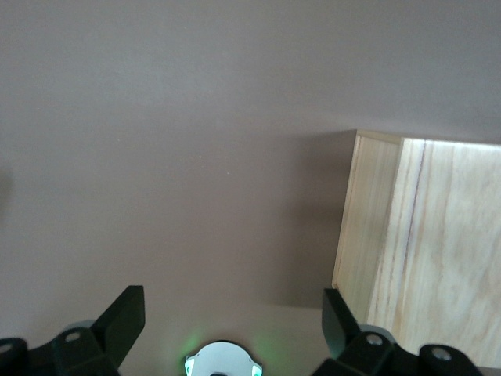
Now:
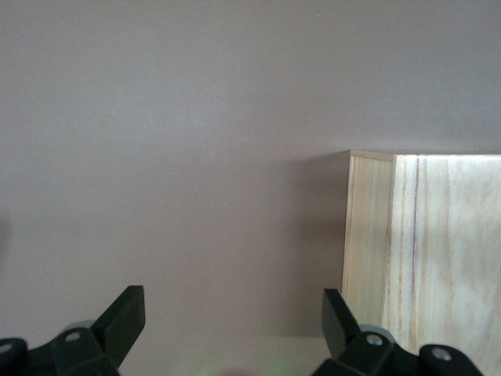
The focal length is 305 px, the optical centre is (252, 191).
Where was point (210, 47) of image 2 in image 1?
[223, 10]
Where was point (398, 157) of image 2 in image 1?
[405, 140]
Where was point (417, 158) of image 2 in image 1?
[424, 143]
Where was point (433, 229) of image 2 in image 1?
[431, 213]
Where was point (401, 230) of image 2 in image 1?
[400, 212]
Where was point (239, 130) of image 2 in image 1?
[247, 100]
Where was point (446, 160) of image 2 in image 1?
[452, 147]
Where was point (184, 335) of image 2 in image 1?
[179, 297]
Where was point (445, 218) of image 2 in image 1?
[444, 204]
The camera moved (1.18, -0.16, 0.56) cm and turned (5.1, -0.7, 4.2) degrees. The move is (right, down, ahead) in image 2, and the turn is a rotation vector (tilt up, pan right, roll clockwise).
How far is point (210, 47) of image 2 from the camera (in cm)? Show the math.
Match in image 1: (223, 10)
Lens distortion: small
Corrected for the turn = (223, 10) rotated by (-5.1, 0.7, -4.2) degrees = (216, 47)
Parallax in x = 216 - 210 = 6 px, too small to triangulate
Estimated depth ≈ 57.7 cm
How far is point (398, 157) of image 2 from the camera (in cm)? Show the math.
Match in image 1: (405, 140)
Lens distortion: small
Corrected for the turn = (405, 140) rotated by (-5.1, 0.7, -4.2) degrees = (405, 156)
Parallax in x = 405 - 398 = 7 px, too small to triangulate
Estimated depth ≈ 39.1 cm
